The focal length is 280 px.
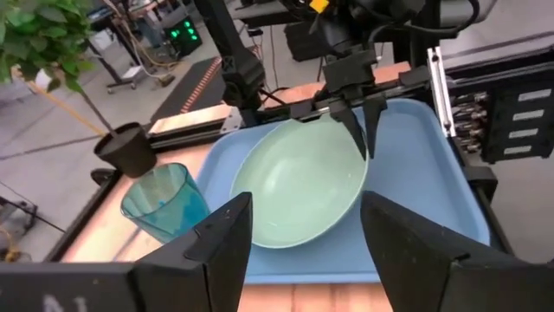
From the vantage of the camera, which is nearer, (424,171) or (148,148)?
(424,171)

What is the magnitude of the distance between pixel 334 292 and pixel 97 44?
18.989 ft

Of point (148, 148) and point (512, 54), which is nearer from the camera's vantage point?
point (512, 54)

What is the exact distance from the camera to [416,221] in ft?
0.254

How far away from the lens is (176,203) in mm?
335

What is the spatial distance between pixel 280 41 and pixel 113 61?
10.379 ft

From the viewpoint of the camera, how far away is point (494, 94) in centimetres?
50.0

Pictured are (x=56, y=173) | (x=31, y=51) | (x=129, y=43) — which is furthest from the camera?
(x=129, y=43)

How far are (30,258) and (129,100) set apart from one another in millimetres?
2434

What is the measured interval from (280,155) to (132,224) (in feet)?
1.081

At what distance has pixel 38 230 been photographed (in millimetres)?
2343

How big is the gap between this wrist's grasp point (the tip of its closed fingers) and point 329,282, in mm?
255

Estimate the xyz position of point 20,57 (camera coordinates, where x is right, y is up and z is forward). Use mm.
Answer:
(-429, 168, 461)

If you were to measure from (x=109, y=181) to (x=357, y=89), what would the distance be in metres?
0.625

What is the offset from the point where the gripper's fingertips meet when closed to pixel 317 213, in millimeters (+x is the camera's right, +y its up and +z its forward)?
(47, -62, 309)

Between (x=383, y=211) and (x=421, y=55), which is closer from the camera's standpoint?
(x=383, y=211)

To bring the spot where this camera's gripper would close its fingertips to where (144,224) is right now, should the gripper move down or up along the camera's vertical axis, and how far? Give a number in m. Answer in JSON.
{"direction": "down", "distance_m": 0.057}

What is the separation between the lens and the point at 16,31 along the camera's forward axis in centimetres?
44.1

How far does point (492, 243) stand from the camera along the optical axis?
31.5 cm

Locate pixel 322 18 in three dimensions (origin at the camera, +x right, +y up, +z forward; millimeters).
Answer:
(58, 188, 374)

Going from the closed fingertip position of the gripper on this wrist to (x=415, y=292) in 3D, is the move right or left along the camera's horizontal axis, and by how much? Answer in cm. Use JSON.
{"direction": "right", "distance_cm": 2.4}

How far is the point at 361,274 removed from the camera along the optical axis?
323mm

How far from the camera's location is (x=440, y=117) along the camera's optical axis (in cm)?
46.0

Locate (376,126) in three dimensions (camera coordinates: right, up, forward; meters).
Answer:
(0.128, 0.042, 0.371)

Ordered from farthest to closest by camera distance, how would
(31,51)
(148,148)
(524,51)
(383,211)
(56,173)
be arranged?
(56,173) > (148,148) > (524,51) > (31,51) > (383,211)

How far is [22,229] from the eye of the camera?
94.32 inches

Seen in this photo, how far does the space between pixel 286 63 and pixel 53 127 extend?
3682 mm
